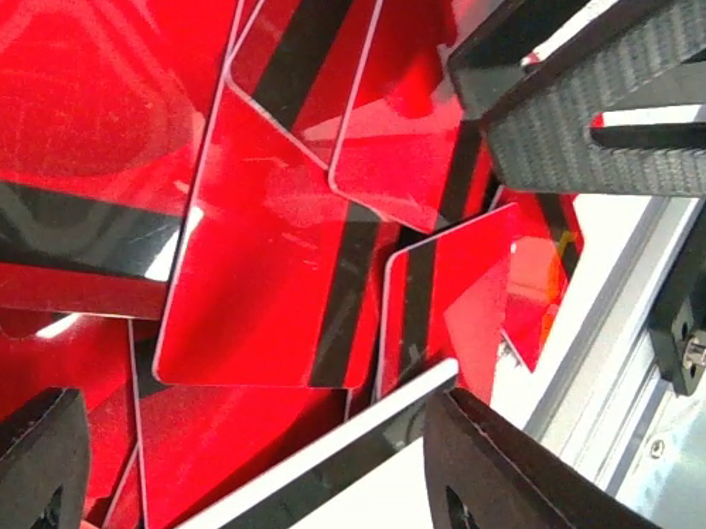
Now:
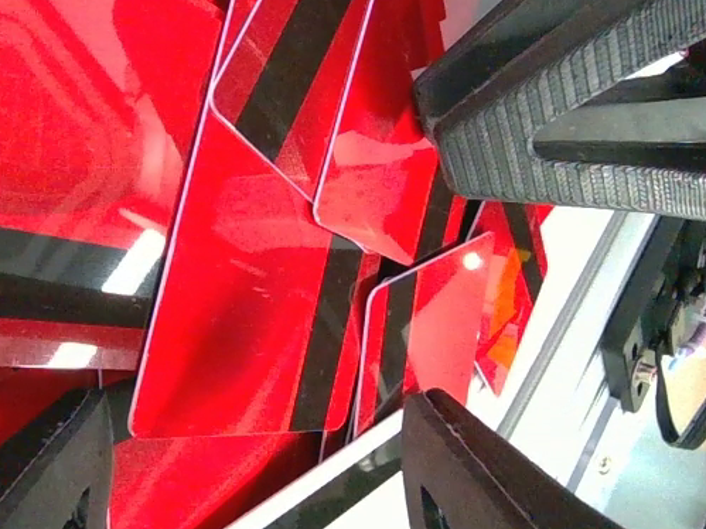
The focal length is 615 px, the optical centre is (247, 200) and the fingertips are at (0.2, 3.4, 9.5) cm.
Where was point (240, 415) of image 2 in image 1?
[260, 369]
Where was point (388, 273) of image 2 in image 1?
[407, 240]
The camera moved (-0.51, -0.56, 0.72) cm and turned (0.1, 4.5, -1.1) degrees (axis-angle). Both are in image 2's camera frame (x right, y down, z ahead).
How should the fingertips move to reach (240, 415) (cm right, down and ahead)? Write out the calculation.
Match in image 1: (260, 369)
Lens distortion: small
Without the rotation = (260, 369) rotated by (-0.1, -4.5, 1.1) degrees = (208, 370)
Parallax in y = 370 - 415 = -45 px
Pixels from centre = 370 - 200 = 170 px
Depth = (focal length * move down - pixels from centre * move ahead) / parallax = (615 * (-0.56) - 170 * 0.72) / (-45) = (-344.4 - 122.4) / (-45) = -466.8 / (-45) = 10.4 cm
Right of the camera = (x - centre x) * depth / focal length = (240 - 247) * 10.4 / 615 = -0.1 cm
Down from the camera = (y - centre y) * depth / focal length = (415 - 200) * 10.4 / 615 = 3.6 cm
From the fingertips = (right, down, depth) - fingertips = (-0.1, 3.6, 10.4) - (0.2, 3.4, 9.5) = (-0.3, 0.2, 0.9) cm
Is that point where the fingertips would close? maybe
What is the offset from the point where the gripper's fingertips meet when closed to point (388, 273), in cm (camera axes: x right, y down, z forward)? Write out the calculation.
Match in image 1: (407, 240)
Lens distortion: small
Without the rotation = (407, 240) rotated by (-0.1, -4.5, 1.1) degrees = (356, 243)
Parallax in x = 356 - 388 = -32 px
Pixels from centre = 356 - 247 = 109 px
Depth = (focal length * move right - pixels from centre * move ahead) / parallax = (615 * (-0.51) - 109 * 0.72) / (-32) = (-313.65 - 78.48) / (-32) = -392.13 / (-32) = 12.3 cm
Right of the camera = (x - centre x) * depth / focal length = (388 - 247) * 12.3 / 615 = 2.8 cm
Down from the camera = (y - centre y) * depth / focal length = (273 - 200) * 12.3 / 615 = 1.5 cm
From the fingertips = (right, down, depth) - fingertips = (2.8, 1.5, 12.3) - (0.2, 3.4, 9.5) = (2.6, -1.9, 2.8) cm
Is that point where the fingertips would close? no
